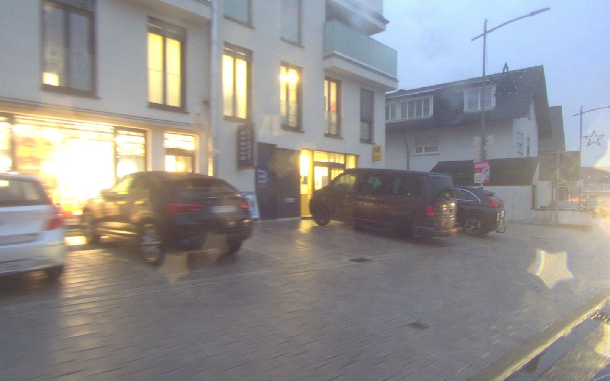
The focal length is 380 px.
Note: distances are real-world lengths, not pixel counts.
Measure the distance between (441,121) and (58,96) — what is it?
2414 cm

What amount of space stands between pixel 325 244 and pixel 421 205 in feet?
9.89

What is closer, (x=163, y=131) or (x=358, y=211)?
(x=163, y=131)

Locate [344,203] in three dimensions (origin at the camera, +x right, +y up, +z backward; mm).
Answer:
(1237, -400, -11902)

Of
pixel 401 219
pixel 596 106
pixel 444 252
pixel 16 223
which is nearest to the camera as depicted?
pixel 16 223

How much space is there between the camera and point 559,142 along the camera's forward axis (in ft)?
128

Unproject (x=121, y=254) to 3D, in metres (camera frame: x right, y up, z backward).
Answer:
(-3.33, -1.12, -6.72)

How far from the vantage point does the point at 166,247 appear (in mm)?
5926

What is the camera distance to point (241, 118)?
12960 millimetres

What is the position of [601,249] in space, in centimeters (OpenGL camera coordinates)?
(888, -172, -1148)

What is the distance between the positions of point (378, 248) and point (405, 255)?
0.88 metres

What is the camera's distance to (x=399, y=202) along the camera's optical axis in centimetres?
1065

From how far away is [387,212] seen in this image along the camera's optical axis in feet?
35.6

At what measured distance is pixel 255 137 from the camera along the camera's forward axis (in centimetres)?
1197

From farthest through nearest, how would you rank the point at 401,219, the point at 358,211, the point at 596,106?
the point at 596,106 > the point at 358,211 > the point at 401,219

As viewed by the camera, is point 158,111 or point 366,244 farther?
point 158,111

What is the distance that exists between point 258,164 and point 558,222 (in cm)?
1723

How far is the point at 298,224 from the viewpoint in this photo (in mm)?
12450

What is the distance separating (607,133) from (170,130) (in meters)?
32.4

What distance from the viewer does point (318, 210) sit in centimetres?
1272

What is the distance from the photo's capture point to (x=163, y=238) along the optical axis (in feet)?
19.6

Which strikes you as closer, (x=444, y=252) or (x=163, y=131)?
(x=444, y=252)

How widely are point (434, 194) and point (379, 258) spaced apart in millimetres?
3322
